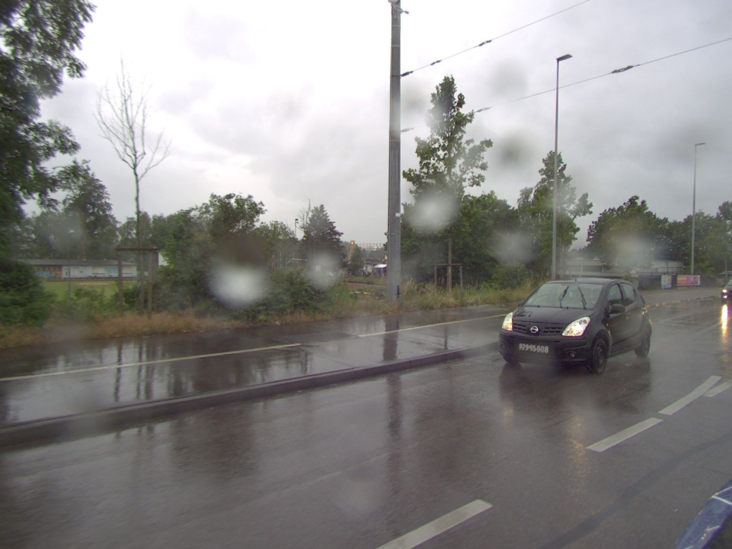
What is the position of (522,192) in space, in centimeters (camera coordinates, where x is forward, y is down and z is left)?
(7740, -1304, -2590)

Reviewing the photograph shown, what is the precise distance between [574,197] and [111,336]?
2555cm

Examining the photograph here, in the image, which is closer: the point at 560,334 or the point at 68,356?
the point at 560,334

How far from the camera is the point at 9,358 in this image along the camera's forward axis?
7.54 m

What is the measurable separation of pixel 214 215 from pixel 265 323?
271cm

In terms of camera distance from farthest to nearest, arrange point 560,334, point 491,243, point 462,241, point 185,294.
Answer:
point 491,243
point 462,241
point 185,294
point 560,334

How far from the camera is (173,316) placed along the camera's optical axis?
9772mm

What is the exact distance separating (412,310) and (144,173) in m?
8.42

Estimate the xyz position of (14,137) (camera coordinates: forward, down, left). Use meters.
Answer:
(8.98, -2.62, 6.95)

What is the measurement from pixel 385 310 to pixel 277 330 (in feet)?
13.0

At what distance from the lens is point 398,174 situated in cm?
1544

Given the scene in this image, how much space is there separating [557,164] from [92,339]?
1016 inches

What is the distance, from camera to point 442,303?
16.1 m

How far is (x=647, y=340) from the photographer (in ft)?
28.7

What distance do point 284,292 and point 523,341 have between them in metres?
6.80

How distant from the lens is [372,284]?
13.8 metres

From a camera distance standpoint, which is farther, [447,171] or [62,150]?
[447,171]

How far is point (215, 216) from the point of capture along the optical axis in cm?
1063

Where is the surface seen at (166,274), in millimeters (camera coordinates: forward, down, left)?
(10494, -15, 4554)

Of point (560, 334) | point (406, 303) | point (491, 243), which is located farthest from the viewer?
point (491, 243)

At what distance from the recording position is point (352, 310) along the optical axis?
42.8ft

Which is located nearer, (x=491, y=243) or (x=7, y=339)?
(x=7, y=339)

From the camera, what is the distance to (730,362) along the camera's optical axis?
7.94m
